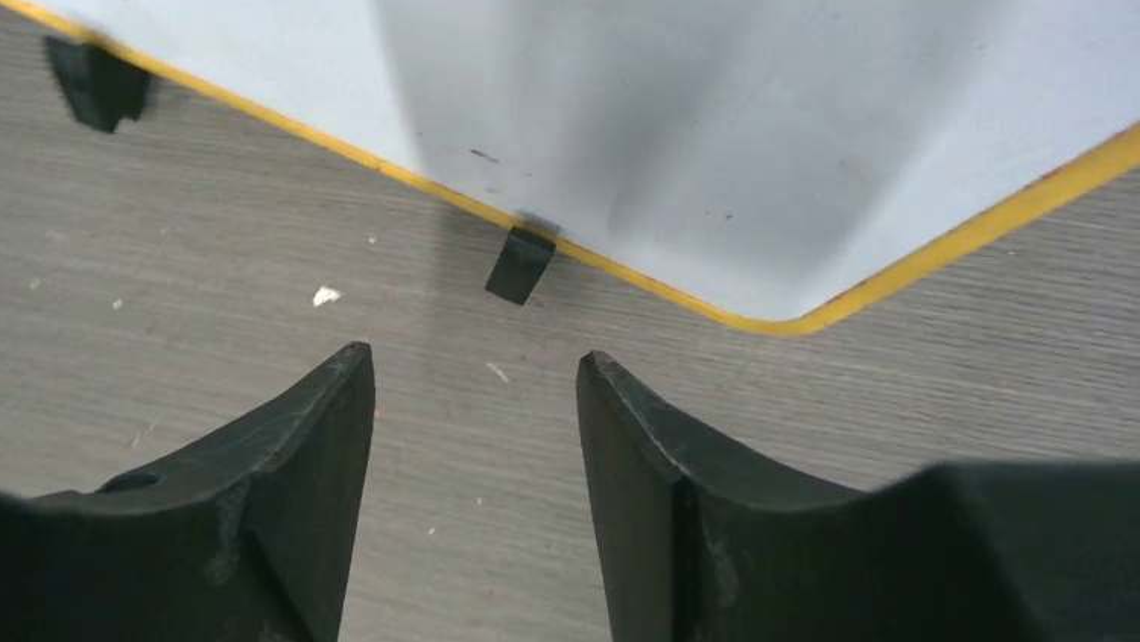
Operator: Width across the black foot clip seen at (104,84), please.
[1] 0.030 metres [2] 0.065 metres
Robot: [1] 0.030 metres
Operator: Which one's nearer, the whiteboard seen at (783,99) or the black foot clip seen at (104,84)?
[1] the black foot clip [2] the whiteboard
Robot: [2] the whiteboard
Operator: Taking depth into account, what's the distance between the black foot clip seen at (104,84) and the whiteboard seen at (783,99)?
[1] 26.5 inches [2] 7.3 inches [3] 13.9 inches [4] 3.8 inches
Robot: [2] 7.3 inches
